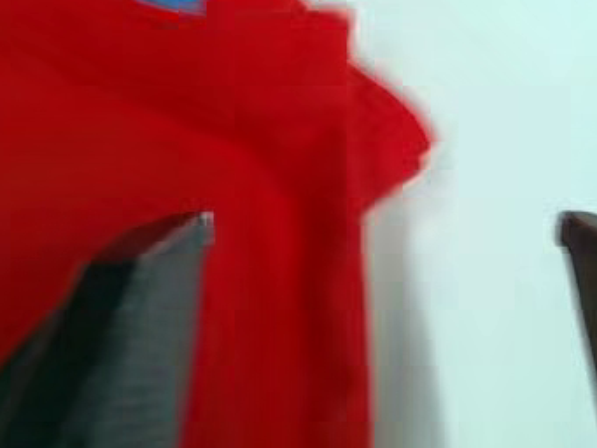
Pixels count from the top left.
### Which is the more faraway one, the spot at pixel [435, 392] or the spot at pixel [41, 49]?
The spot at pixel [41, 49]

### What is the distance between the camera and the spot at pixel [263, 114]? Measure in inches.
~5 inches

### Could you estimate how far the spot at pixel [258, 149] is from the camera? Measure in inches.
~6 inches

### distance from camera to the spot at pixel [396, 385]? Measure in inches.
~5 inches

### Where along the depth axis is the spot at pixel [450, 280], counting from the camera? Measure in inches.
~5 inches

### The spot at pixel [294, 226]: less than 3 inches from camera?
No

